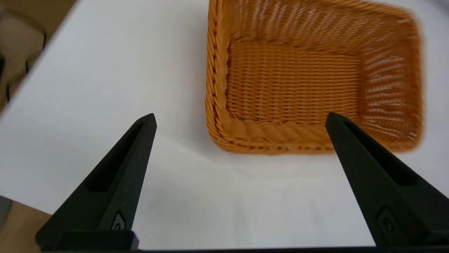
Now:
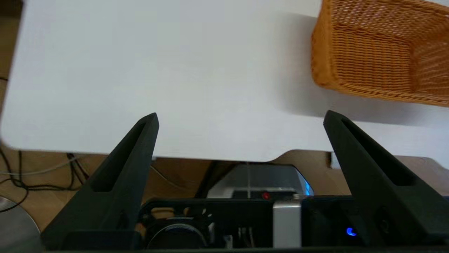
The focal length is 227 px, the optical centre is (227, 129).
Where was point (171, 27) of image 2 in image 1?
hidden
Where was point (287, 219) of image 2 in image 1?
out of view
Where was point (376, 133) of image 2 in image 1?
out of view
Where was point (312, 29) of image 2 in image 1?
hidden
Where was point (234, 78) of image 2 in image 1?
[256, 185]
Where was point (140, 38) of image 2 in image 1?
[173, 103]
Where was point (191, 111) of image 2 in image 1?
[194, 207]
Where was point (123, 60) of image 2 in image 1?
hidden
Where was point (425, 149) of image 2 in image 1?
out of view
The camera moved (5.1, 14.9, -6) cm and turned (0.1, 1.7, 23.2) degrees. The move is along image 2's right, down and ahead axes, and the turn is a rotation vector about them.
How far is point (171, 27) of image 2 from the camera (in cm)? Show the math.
Same point in image 1: hidden, so can't triangulate
Depth by eye ≈ 38.3 cm
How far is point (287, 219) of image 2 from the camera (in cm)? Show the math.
Same point in image 1: out of view, so can't triangulate
Depth by eye ≈ 37.1 cm
